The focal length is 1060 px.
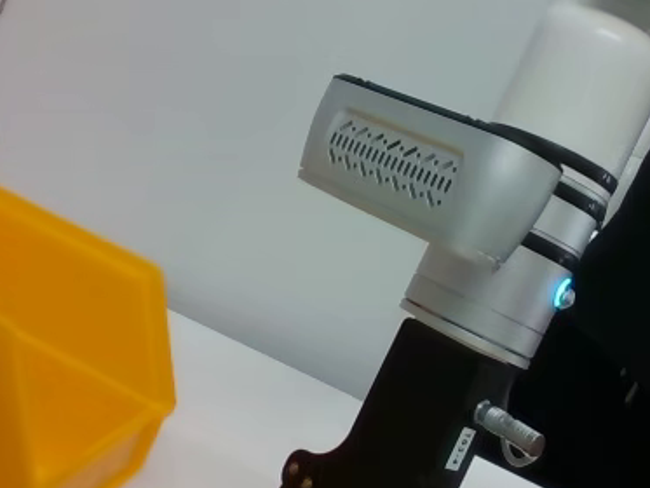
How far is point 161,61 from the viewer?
83.2 centimetres

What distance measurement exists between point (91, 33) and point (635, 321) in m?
0.587

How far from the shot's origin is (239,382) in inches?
29.96

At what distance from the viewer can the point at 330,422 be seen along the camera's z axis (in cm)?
76.4

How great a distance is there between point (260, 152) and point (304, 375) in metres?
0.180

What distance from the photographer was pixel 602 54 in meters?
0.412

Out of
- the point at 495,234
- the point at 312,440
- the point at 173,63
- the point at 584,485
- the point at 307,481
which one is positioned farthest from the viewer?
the point at 584,485

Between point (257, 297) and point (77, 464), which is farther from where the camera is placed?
point (257, 297)

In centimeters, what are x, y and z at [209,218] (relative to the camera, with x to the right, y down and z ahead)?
(-9.3, -2.0, 85.7)

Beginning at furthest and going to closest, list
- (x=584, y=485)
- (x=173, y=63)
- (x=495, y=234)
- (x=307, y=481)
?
(x=584, y=485)
(x=173, y=63)
(x=307, y=481)
(x=495, y=234)

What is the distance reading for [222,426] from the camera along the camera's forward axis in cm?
68.1

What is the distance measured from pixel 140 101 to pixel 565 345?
560mm

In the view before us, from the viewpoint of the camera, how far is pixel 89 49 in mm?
832

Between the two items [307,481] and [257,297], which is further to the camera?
[257,297]

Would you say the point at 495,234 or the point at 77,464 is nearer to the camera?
the point at 495,234

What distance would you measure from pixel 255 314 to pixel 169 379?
1.140 feet

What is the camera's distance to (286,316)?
0.872 meters

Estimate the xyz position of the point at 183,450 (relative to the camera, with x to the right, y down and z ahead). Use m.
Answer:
(-0.083, 0.121, 0.627)

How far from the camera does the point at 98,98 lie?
0.841 meters

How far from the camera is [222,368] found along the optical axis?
772 millimetres

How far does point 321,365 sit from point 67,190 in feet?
0.823

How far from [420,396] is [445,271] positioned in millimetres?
50

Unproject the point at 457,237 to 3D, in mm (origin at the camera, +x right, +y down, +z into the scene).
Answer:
(46, -2, 371)
